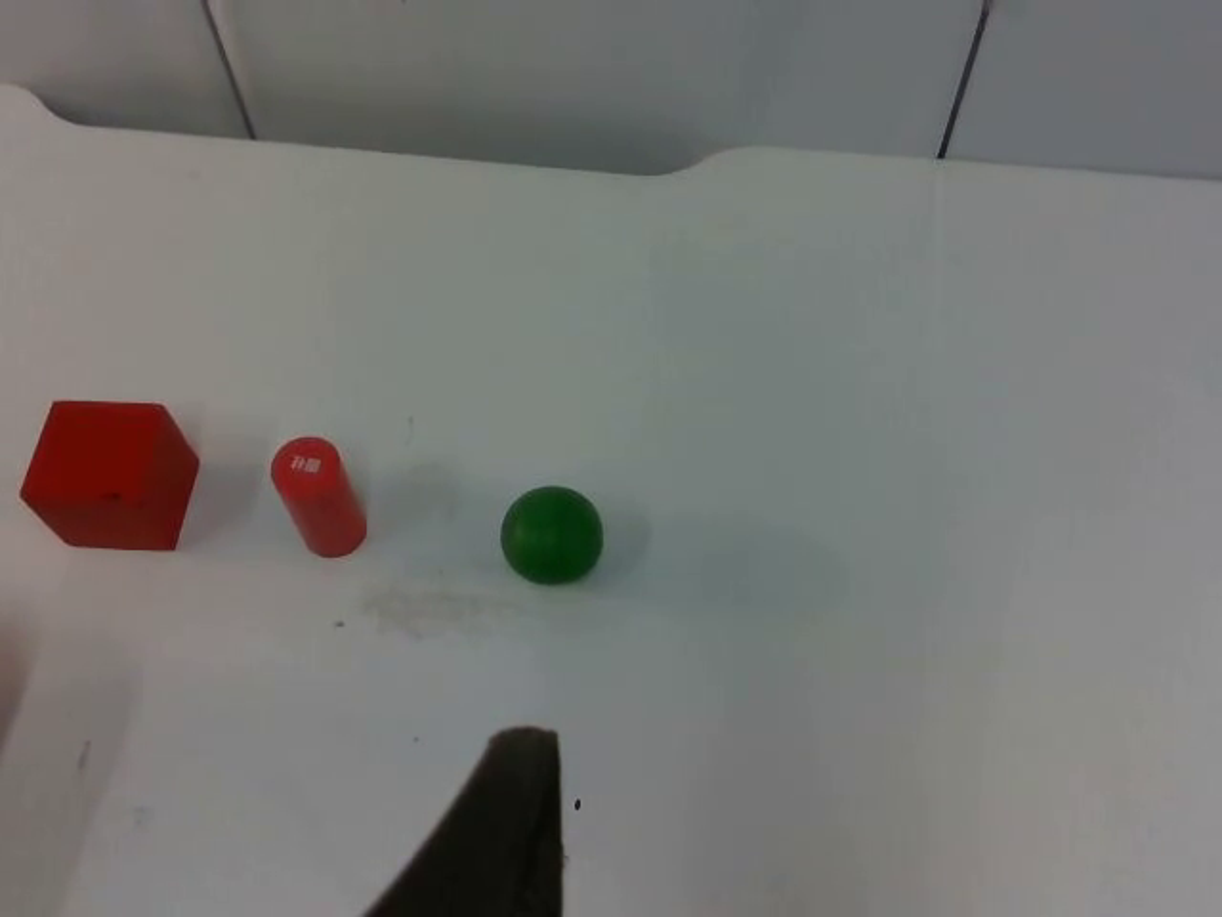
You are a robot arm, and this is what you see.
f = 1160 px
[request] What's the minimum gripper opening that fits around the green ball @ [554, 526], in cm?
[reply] 4.4 cm.
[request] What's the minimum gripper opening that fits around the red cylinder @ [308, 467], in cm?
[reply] 2.6 cm.
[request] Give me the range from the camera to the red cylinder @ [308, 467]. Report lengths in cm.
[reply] 48.2 cm.
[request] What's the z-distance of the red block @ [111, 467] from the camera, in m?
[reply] 0.495 m.
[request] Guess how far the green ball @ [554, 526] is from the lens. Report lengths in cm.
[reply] 49.3 cm.
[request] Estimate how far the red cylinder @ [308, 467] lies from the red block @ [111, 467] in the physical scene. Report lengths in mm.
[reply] 87 mm.
